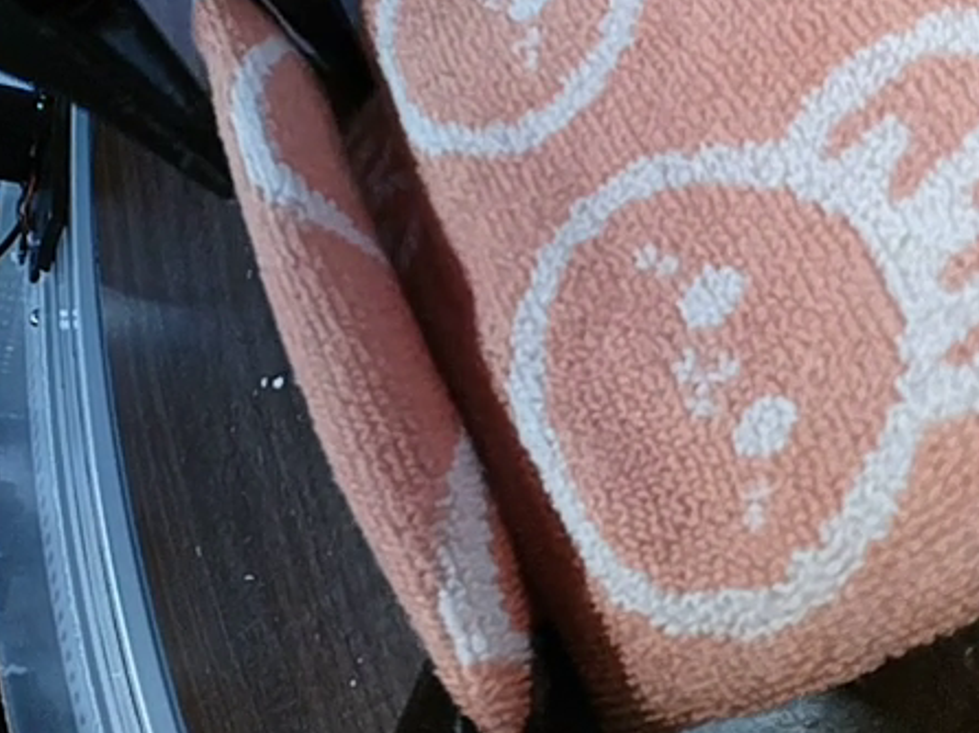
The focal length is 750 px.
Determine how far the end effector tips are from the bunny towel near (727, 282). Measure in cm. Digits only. 6.0
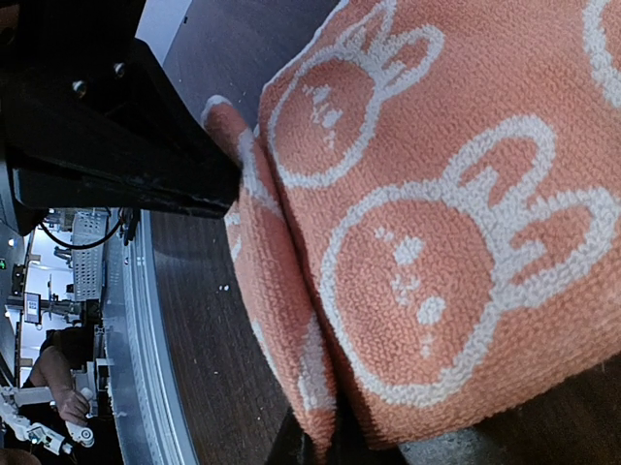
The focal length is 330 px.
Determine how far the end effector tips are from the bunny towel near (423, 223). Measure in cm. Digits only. 6.4
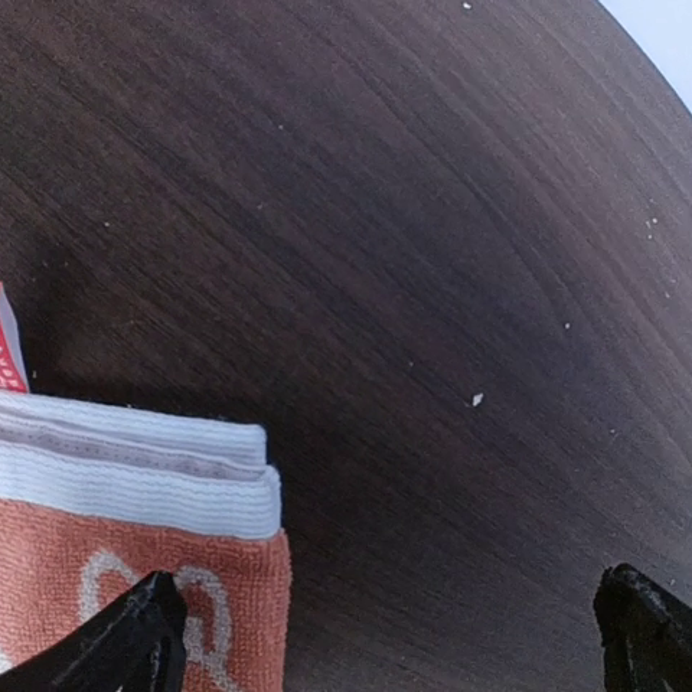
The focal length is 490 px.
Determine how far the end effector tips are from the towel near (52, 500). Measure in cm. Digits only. 8.0
